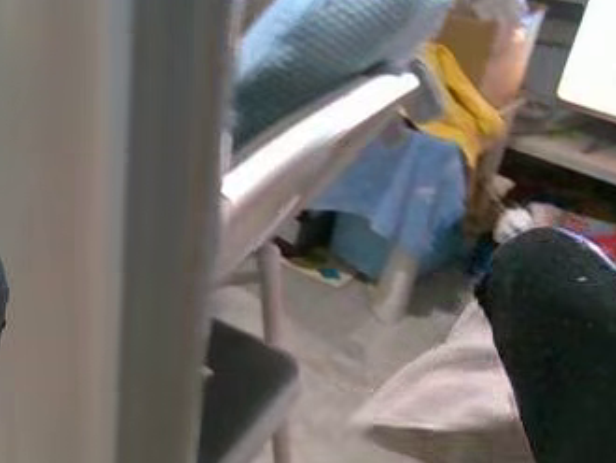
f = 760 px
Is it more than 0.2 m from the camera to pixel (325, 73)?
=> Yes
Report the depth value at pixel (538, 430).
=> In camera coordinates, pixel (538, 430) has a depth of 0.094 m.
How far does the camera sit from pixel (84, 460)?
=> The z-distance from the camera to pixel (84, 460) is 0.298 m.
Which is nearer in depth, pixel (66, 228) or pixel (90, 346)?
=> In the depth comparison of pixel (66, 228) and pixel (90, 346), the closer one is pixel (66, 228).
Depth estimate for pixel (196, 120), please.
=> From the viewpoint of this photo, pixel (196, 120) is 0.253 m away.
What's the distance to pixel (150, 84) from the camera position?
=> Pixel (150, 84) is at a depth of 0.239 m.
